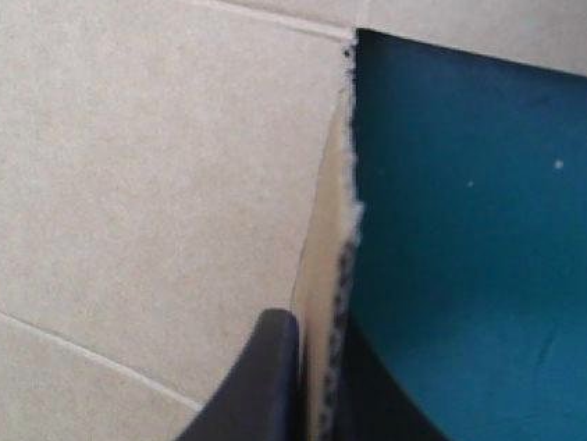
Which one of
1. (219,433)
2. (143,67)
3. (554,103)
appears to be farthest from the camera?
(143,67)

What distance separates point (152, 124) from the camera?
182 mm

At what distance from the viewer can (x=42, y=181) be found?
200 millimetres

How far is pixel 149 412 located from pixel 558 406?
11.1 cm

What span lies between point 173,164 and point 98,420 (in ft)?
0.273

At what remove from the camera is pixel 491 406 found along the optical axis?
166mm

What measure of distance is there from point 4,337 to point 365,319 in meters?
0.116

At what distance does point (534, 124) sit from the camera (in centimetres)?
14.8

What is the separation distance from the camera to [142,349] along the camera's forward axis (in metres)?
0.199

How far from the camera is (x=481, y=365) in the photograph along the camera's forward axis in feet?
0.541

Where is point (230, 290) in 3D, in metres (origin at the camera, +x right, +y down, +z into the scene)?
(-0.017, 0.018, 0.185)

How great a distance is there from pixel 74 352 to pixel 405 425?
147 mm

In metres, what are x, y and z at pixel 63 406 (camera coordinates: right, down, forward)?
(-0.070, 0.056, 0.213)

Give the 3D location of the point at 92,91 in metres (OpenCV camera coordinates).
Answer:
(-0.055, -0.035, 0.187)

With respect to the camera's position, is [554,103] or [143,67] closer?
[554,103]

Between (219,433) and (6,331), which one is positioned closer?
(219,433)

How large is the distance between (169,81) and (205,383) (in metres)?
0.083

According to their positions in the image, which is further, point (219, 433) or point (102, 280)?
point (102, 280)

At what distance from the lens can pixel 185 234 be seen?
0.610 feet

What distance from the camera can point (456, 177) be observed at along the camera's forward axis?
0.157 m

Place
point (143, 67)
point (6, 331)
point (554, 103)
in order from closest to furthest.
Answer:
point (554, 103) < point (143, 67) < point (6, 331)

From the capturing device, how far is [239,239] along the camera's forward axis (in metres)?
0.180

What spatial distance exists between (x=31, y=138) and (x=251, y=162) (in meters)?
0.069
